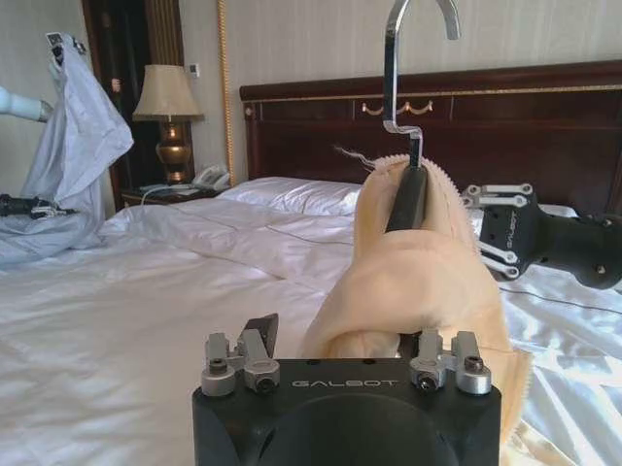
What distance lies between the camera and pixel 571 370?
2.034 feet

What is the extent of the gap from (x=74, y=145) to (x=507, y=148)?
1609 mm

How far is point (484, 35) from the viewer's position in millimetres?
1574

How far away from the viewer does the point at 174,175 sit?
99.71 inches

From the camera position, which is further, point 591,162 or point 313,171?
point 313,171

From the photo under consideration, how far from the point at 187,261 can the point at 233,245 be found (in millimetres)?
146

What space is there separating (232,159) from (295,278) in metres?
1.744

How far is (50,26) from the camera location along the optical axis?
2.937m

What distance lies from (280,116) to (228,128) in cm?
47.2

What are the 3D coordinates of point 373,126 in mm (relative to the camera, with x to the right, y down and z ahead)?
(300, -548, 1890)

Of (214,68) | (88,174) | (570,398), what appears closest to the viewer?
(570,398)

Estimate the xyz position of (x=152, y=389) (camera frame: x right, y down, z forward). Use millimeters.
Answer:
(-257, 244, 607)

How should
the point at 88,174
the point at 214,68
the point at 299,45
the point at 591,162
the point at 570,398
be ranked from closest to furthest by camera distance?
the point at 570,398 < the point at 88,174 < the point at 591,162 < the point at 299,45 < the point at 214,68

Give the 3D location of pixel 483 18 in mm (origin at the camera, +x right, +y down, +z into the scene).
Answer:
(702, -900, 1562)

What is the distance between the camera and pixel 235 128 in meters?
2.465

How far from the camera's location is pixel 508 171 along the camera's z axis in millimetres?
1610

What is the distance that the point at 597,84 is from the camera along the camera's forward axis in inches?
53.85

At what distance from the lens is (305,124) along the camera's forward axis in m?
2.111

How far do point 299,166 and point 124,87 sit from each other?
6.889 feet

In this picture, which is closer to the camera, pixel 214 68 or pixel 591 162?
pixel 591 162

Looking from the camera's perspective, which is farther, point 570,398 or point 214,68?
point 214,68

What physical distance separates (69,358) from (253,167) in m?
1.828

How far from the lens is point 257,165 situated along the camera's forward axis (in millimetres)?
2368
